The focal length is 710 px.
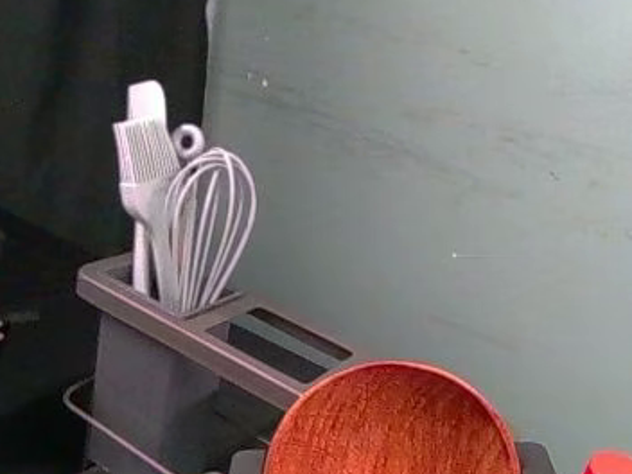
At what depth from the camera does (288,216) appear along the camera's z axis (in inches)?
39.28

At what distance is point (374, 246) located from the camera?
37.02 inches

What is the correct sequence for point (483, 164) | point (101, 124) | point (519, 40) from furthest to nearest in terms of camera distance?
1. point (101, 124)
2. point (483, 164)
3. point (519, 40)

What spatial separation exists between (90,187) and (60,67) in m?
0.181

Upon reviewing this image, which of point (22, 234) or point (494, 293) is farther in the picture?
point (494, 293)

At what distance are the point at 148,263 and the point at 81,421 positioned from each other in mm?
195

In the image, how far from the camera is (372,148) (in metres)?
0.908

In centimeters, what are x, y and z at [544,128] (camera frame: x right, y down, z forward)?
(26.1, -12.4, 79.3)

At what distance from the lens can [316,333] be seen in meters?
0.370

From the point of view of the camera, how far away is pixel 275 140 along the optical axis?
98.0 cm

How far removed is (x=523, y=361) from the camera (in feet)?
2.860

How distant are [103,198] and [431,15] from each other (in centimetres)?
52.4

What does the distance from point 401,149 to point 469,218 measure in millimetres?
121

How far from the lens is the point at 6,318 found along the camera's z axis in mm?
440

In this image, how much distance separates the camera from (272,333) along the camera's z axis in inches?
41.68

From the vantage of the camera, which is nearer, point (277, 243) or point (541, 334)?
point (541, 334)

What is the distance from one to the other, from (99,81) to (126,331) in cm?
64.7

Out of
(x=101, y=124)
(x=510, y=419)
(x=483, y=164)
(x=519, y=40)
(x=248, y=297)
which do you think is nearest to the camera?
(x=248, y=297)

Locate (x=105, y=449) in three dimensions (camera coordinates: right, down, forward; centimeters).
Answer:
(-11.9, 12.1, 40.8)

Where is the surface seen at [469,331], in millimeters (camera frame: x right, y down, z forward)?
(196, 120, 899)

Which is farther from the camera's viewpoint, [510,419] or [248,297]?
[510,419]

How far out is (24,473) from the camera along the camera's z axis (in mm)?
462

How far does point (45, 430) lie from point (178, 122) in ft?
1.844
